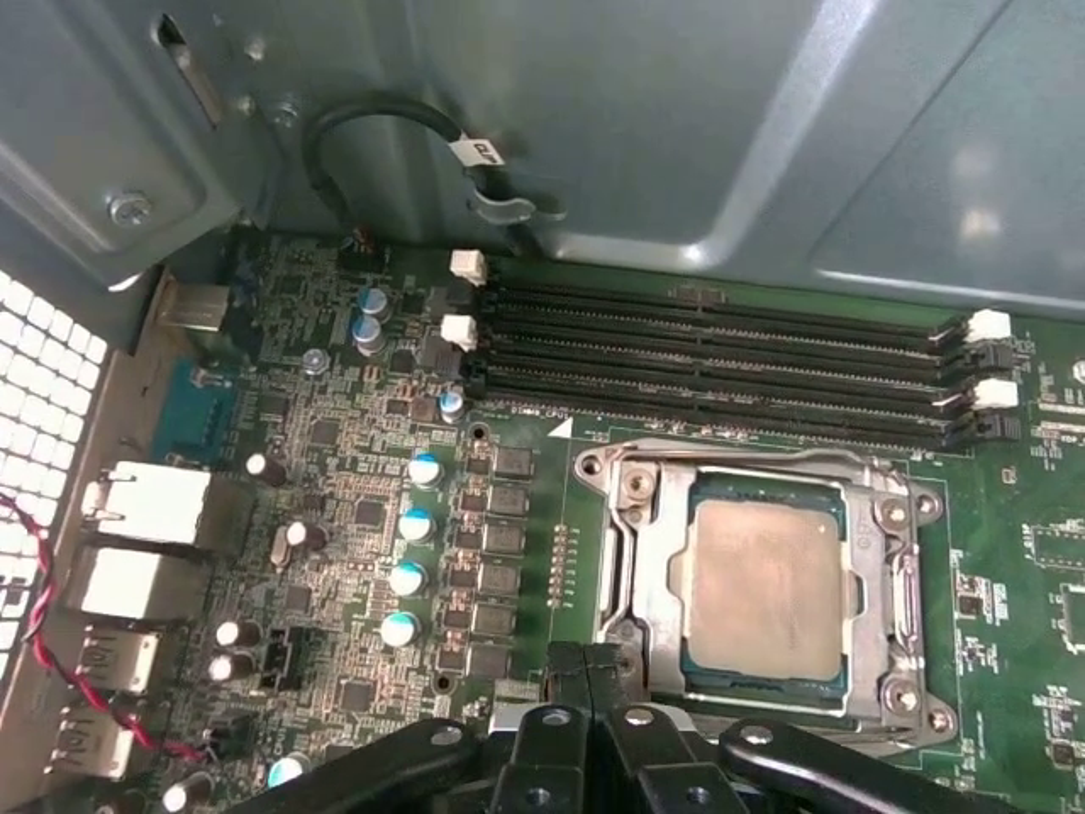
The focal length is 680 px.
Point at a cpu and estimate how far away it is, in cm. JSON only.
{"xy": [768, 585], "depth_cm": 17.1}
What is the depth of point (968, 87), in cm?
13.0
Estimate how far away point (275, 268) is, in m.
0.202
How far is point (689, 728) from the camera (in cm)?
11.2
